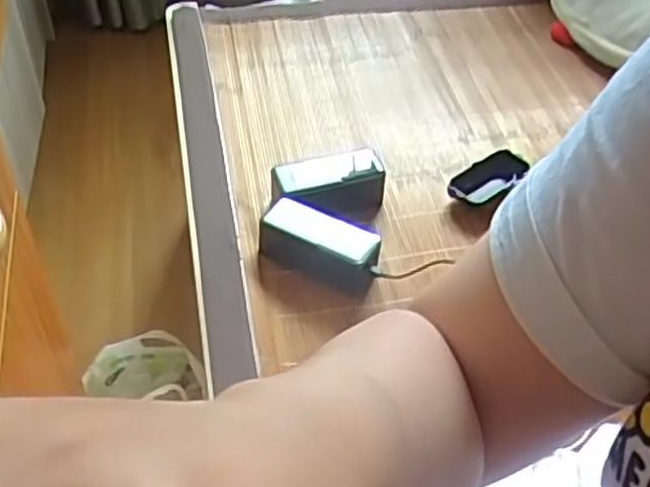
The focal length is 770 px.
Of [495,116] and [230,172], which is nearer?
[230,172]

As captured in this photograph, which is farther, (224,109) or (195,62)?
(195,62)

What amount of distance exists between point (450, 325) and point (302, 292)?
1.518 ft

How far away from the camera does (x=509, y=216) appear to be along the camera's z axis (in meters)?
0.341

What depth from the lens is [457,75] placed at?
1.093m

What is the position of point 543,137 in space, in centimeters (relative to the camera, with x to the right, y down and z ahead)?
(28.1, -13.8, 99.2)

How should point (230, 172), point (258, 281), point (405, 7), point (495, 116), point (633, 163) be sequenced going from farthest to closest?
point (405, 7) > point (495, 116) > point (230, 172) > point (258, 281) > point (633, 163)

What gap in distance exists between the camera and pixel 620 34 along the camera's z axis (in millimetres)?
1076

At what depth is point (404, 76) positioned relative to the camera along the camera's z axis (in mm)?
1059

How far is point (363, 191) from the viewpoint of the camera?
910mm

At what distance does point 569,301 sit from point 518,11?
0.948 m

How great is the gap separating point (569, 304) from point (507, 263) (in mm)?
31

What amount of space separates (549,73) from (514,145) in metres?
0.196

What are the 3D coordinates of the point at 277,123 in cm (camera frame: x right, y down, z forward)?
(-6.0, -15.4, 98.2)

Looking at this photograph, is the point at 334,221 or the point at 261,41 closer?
the point at 334,221

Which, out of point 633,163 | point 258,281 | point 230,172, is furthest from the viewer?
point 230,172

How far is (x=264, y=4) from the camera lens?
115.9 centimetres

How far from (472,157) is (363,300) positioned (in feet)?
0.855

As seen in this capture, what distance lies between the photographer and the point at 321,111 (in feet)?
3.306

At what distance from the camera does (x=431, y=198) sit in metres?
0.919

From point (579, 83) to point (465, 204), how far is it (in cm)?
32.6

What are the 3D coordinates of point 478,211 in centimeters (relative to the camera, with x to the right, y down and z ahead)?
(17.8, -3.7, 89.1)

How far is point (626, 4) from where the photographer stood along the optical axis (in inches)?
42.86
